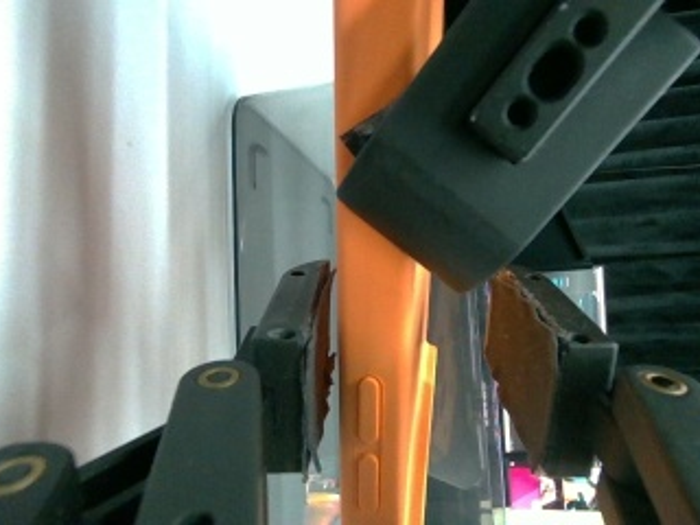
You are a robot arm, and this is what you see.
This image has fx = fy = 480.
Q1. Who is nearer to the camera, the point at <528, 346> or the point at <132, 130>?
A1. The point at <528, 346>.

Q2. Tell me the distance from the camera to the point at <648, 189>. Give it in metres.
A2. 1.881 metres.

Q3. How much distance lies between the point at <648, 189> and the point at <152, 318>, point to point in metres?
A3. 2.175 metres.

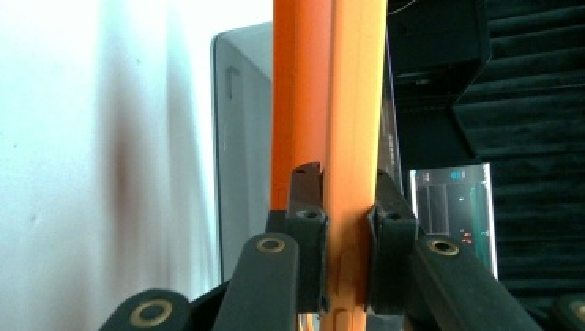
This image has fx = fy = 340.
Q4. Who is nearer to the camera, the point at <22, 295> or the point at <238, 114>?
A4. The point at <22, 295>.

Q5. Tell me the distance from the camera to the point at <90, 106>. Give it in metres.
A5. 0.115 metres.

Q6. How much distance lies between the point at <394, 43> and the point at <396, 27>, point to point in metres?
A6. 0.063 metres.

